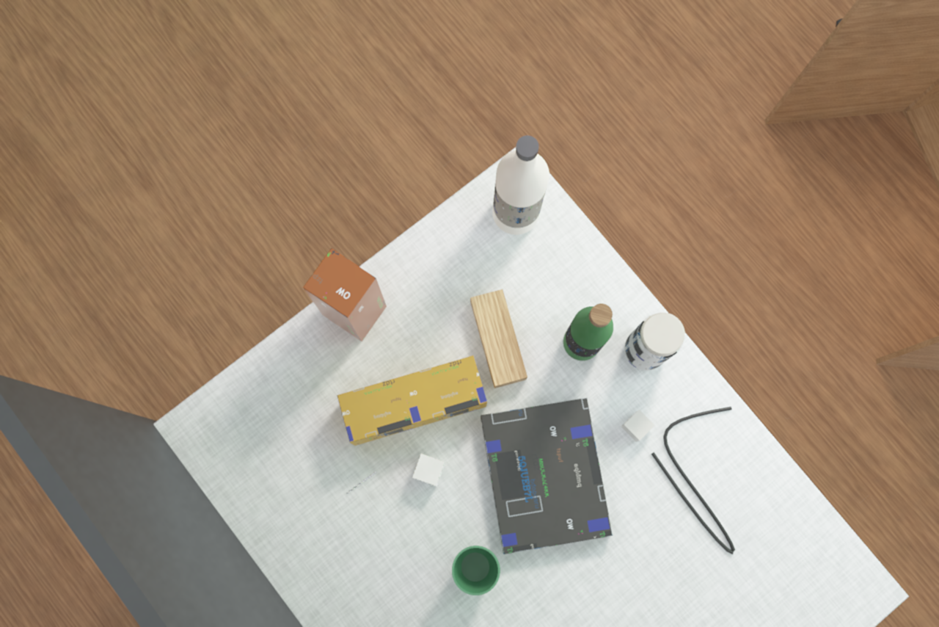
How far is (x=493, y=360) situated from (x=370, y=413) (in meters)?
0.206

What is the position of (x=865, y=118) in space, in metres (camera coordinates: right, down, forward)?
(1.035, -0.510, 2.659)

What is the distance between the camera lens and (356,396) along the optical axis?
1506 mm

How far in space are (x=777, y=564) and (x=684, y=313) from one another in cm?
109.3

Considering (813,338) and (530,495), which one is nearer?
(530,495)

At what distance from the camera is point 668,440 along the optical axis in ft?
5.147

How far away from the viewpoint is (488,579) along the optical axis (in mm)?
1493

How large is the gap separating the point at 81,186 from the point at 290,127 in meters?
0.555

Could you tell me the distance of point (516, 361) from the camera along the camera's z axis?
1.556 meters

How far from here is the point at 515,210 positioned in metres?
1.500

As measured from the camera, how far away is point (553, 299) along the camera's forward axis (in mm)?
1610

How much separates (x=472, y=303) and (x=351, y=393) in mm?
234

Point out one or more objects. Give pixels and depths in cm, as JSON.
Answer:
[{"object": "cube", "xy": [637, 426], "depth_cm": 153.9}]

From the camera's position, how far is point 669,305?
8.402ft

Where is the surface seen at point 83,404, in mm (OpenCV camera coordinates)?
(-486, 115, 1281)

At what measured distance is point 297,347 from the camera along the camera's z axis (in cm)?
159.3

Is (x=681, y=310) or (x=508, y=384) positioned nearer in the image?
(x=508, y=384)
